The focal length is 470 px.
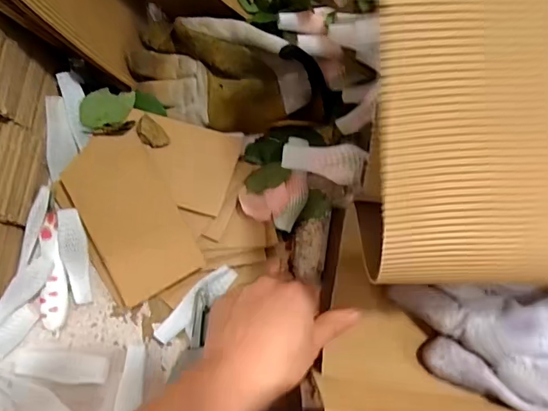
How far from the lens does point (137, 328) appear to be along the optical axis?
44.9 cm

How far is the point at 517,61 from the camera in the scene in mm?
221

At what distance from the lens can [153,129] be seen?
441 millimetres

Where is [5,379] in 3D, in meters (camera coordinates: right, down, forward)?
(-0.245, 0.159, 0.435)

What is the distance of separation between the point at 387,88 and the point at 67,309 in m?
0.372

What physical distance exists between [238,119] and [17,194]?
21.1cm

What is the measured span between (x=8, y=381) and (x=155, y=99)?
11.46 inches

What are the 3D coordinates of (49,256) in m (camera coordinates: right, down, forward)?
(-0.207, 0.047, 0.437)

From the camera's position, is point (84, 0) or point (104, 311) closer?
point (84, 0)

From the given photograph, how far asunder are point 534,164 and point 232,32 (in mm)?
302

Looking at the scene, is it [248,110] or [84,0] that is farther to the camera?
[248,110]

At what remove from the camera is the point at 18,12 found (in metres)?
0.350

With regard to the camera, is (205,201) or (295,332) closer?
(295,332)

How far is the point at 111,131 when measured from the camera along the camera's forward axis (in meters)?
0.439

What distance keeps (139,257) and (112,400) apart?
5.12 inches

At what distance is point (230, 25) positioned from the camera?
43.8cm

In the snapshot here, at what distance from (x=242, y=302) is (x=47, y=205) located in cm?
23.0

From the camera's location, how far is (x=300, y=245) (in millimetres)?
458

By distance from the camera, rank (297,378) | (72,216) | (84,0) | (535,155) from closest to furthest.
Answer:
(535,155), (297,378), (84,0), (72,216)

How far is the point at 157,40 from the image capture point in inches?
18.16

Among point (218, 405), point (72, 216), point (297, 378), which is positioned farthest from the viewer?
point (72, 216)

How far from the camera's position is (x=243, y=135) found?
467 mm

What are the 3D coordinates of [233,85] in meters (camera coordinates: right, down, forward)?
(-0.040, -0.120, 0.470)
